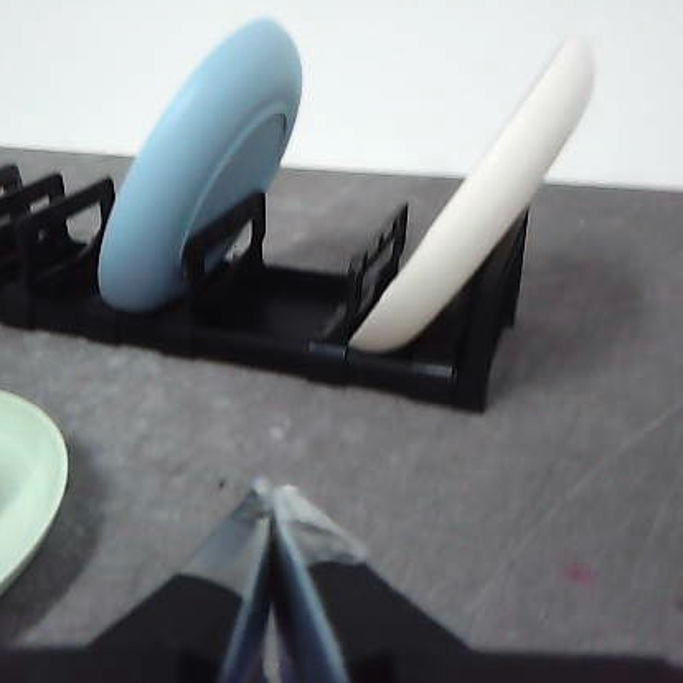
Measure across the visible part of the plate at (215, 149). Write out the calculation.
Actual size ≈ 17.8 cm
Edges: (111, 306), (290, 38)
Apparent size = sqrt((290 - 111)^2 + (306 - 38)^2) = 322 px
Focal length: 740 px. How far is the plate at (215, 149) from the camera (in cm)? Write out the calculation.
Depth = focal length * actual size / apparent size = 740 * 17.8 / 322 = 40.9 cm
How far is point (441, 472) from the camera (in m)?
0.36
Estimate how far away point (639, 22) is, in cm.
64.4
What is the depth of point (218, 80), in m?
0.36
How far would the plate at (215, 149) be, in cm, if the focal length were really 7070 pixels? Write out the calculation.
Depth = focal length * actual size / apparent size = 7070 * 17.8 / 322 = 390.8 cm
